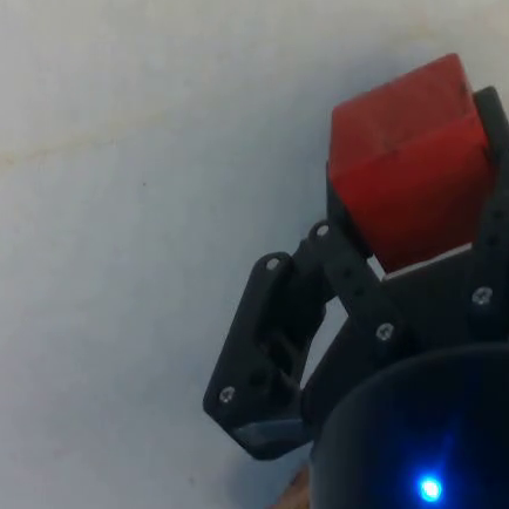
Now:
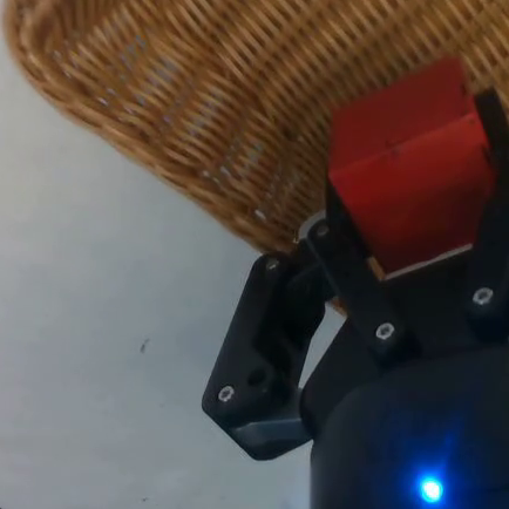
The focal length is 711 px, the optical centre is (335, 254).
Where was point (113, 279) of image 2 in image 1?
out of view
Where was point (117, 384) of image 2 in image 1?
out of view
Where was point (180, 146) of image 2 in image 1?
out of view
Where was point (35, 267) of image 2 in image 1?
out of view
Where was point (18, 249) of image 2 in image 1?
out of view
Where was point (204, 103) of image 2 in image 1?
out of view
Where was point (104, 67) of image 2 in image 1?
out of view
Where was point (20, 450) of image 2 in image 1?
out of view
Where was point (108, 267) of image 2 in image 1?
out of view
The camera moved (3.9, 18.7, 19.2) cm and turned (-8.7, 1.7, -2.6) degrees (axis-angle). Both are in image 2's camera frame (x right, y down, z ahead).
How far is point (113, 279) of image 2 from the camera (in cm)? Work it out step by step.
Same point in image 1: out of view, so can't triangulate
Depth by eye ~ 42.6 cm
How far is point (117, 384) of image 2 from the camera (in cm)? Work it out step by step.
Same point in image 1: out of view, so can't triangulate
Depth by eye ~ 49.8 cm
